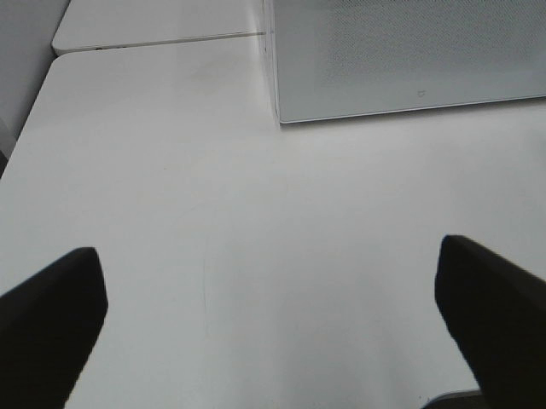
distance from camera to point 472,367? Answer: about 0.107 metres
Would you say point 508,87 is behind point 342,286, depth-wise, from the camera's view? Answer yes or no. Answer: yes
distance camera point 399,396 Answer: about 0.327 metres
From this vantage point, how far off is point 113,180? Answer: about 0.506 metres
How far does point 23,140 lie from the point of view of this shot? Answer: about 0.570 metres
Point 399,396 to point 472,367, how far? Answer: about 0.253 metres
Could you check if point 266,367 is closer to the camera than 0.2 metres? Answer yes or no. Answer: no
